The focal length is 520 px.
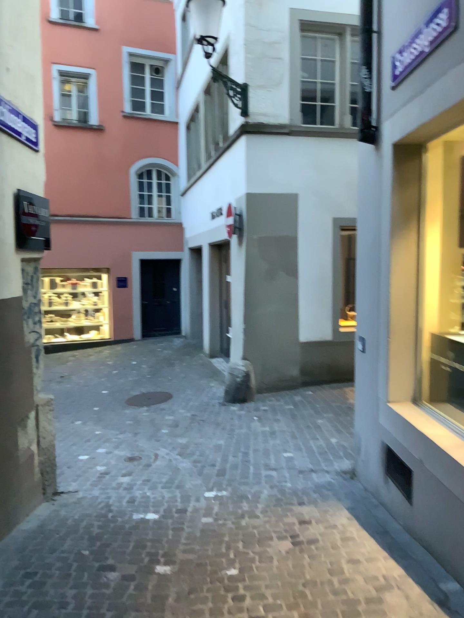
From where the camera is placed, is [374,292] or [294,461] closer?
[374,292]

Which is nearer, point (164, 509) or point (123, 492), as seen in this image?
point (164, 509)

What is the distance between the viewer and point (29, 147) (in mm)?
3623

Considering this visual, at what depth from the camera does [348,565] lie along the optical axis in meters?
2.69

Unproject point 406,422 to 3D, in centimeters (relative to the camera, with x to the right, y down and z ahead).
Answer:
(106, 73, 312)

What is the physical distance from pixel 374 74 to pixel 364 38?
27cm

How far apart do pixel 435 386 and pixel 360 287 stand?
0.92 m

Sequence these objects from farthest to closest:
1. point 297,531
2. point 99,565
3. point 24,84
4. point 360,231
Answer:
point 360,231 → point 24,84 → point 297,531 → point 99,565

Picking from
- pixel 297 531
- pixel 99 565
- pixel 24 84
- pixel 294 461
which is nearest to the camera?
pixel 99 565

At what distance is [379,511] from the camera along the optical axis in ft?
11.1

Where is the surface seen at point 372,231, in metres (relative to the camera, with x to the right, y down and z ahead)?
(1.01, -0.51, 3.70)

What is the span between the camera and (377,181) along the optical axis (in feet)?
11.7

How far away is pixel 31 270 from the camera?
12.6ft

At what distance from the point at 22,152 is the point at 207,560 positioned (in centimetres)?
289

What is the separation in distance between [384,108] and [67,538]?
3.34 m

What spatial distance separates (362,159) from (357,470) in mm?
2411

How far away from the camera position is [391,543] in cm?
292

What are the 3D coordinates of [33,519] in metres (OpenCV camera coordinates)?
(-1.31, 1.44, 3.43)

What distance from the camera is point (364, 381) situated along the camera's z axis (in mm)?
3945

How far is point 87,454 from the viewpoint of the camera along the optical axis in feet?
16.3

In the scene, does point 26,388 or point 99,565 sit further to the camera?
point 26,388

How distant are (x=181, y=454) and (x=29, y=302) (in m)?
2.12

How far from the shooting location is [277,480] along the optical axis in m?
4.21
